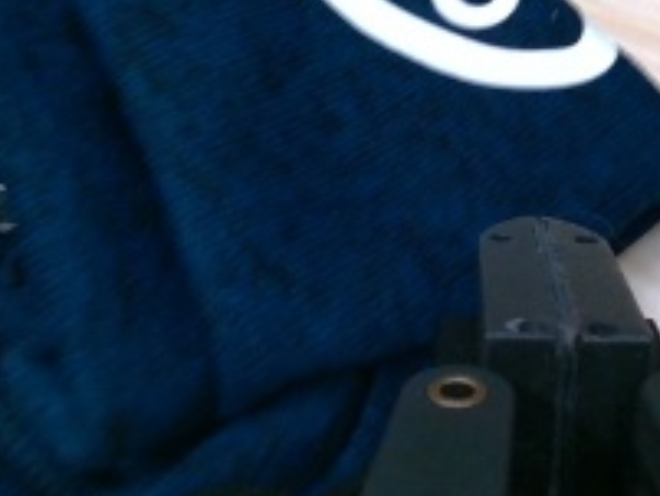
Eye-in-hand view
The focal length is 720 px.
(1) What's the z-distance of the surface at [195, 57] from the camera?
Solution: It's 161 mm away.
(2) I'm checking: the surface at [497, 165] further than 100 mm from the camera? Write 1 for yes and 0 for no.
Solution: 1
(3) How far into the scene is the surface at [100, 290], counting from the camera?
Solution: I'd say 154 mm.
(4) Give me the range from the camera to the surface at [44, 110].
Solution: About 165 mm.
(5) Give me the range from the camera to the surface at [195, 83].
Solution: About 159 mm.
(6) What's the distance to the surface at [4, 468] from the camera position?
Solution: About 161 mm.
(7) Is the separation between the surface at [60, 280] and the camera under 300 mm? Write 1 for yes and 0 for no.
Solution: 1
